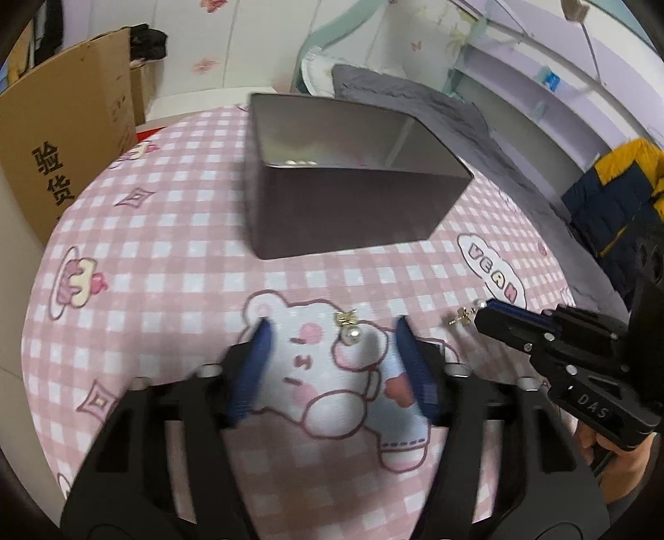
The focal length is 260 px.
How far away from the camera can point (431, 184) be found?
0.14m

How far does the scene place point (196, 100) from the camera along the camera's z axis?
0.88 m

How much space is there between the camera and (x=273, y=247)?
144mm

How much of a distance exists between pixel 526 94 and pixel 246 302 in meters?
1.80

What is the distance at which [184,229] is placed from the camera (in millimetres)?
145

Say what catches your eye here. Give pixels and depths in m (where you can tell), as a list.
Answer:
- cardboard box (62, 137)
- open dark metal tin (348, 182): 0.120 m
- gold bow (347, 330): 0.137 m
- earring (463, 317): 0.153 m
- pink checked tablecloth (174, 232): 0.141 m

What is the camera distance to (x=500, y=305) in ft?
0.42

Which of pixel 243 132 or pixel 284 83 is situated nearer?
pixel 243 132

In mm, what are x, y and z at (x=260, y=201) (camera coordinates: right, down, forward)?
(-35, -26, 116)

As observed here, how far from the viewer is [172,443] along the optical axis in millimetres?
75

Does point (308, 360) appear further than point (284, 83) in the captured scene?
No

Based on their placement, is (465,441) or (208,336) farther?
(208,336)

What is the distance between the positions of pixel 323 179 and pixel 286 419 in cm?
11.3

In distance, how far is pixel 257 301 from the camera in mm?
133

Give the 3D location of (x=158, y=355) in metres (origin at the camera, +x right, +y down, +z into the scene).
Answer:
(-0.087, 0.049, 0.099)

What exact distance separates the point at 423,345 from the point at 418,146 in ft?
0.57

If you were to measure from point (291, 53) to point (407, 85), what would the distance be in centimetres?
62.4

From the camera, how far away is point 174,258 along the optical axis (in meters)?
0.13
